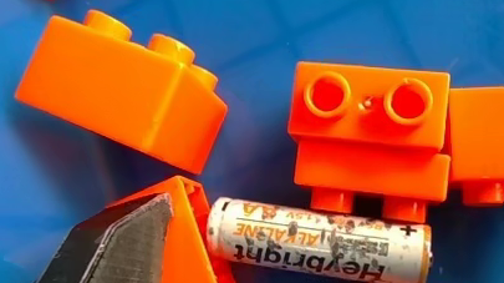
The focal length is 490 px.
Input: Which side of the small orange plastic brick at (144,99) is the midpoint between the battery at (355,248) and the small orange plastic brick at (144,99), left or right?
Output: right
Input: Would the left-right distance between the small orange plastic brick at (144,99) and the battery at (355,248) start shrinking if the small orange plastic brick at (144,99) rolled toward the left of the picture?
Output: no
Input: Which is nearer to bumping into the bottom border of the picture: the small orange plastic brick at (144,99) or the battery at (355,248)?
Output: the battery
